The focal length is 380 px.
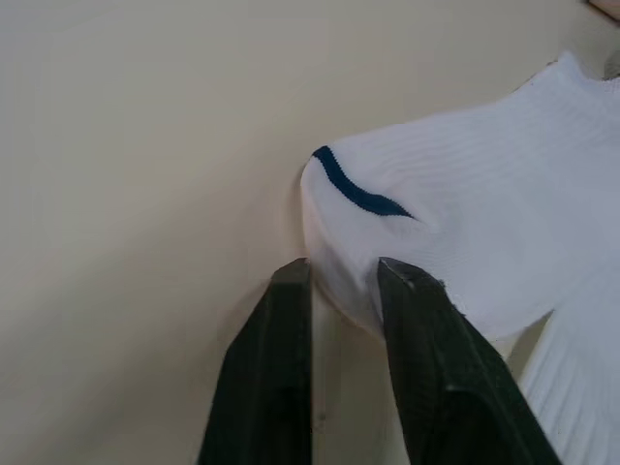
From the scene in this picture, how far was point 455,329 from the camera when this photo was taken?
67 millimetres

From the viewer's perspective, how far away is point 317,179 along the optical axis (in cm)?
11.0

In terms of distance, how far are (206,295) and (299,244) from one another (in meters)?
0.030

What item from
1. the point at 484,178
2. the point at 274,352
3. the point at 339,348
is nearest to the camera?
the point at 274,352

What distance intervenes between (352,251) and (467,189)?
0.057m

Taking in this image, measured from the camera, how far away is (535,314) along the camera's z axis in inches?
4.49

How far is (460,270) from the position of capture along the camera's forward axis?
0.370ft

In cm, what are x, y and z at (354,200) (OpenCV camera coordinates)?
(1.2, -0.9, 11.0)

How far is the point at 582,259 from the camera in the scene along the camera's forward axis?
0.424ft

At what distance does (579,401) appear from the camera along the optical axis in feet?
0.328

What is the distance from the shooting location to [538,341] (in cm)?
11.0

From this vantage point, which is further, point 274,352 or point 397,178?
point 397,178

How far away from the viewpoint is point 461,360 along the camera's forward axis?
6.2cm

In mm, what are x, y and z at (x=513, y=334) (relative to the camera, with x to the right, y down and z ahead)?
(59, 30, 110)

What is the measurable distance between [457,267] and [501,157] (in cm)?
5.7

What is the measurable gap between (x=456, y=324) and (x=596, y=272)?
0.092 metres

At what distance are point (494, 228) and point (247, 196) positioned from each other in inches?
3.20

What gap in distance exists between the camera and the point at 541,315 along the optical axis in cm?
11.5

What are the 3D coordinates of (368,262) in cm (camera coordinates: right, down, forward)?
(1.5, 0.8, 9.9)

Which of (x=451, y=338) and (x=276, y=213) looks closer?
(x=451, y=338)

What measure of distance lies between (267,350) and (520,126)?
0.147 meters

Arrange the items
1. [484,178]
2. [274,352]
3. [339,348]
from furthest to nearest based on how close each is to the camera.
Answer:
1. [484,178]
2. [339,348]
3. [274,352]
